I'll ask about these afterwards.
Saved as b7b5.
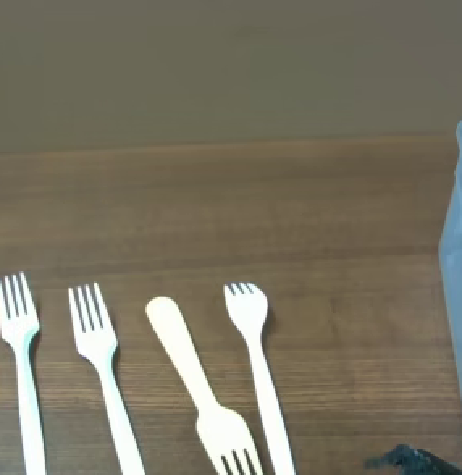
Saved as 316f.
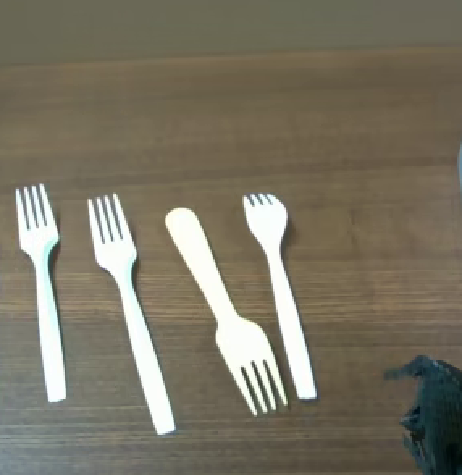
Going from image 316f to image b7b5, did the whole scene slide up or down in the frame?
down

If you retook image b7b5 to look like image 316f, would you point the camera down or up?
down

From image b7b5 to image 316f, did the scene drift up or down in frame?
up

